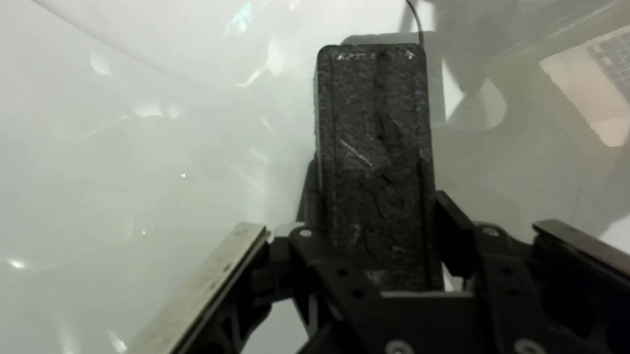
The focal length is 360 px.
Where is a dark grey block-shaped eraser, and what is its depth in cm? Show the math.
Pixel: (372, 129)
Endpoints: (318, 172), (432, 164)
Size in the image = sqrt((432 - 318)^2 + (172 - 164)^2) = 114 px
Actual size ≈ 5.2 cm
Distance from the camera = focal length * actual size / size in the image = 360 * 5.2 / 114 = 16.4 cm
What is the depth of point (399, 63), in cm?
17.2
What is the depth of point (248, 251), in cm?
11.1
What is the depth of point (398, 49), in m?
0.170
